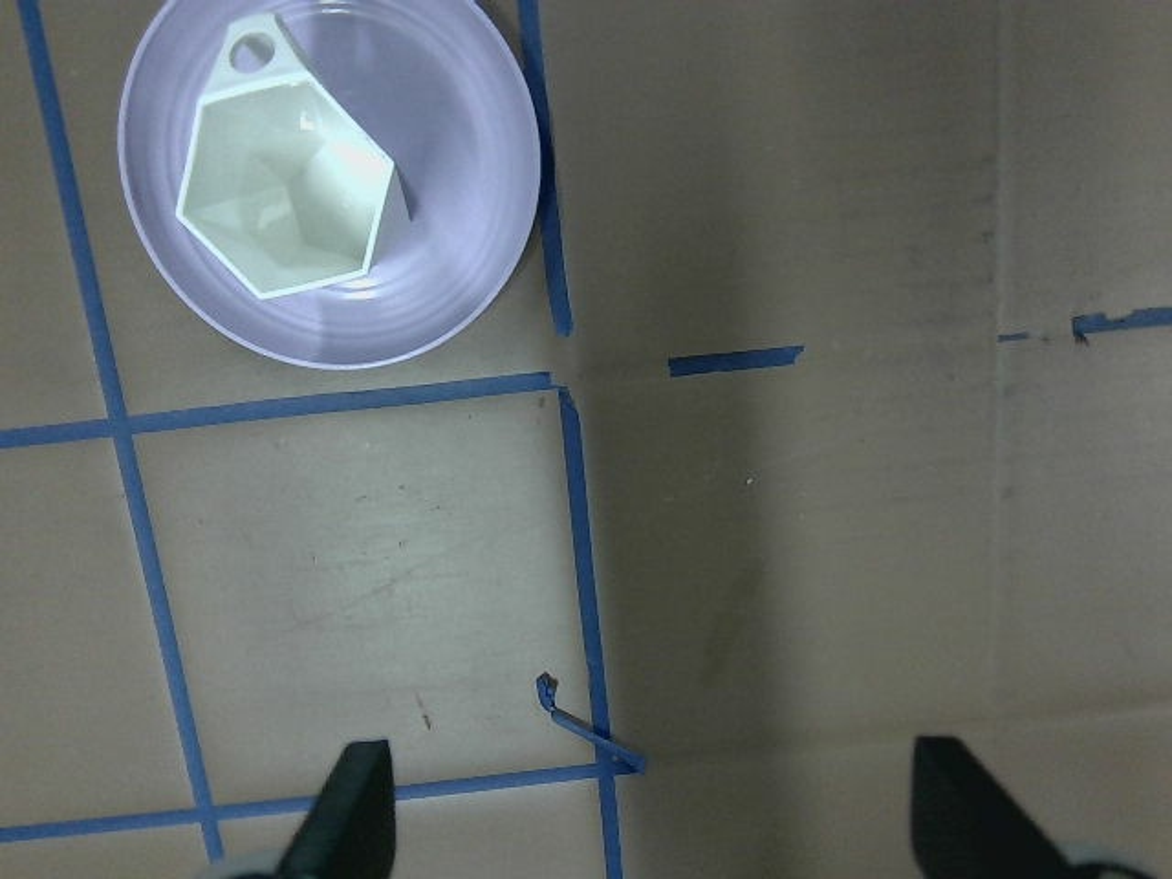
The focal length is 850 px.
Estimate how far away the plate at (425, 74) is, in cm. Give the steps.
Actual span: about 19.9 cm
Opposite edges: (123, 184), (539, 184)
Apparent span = 539 - 123 = 416 px
Depth = focal length * actual span / apparent span = 850 * 19.9 / 416 = 40.7 cm
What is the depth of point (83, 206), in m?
0.428
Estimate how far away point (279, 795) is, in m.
0.507
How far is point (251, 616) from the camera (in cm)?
48.1
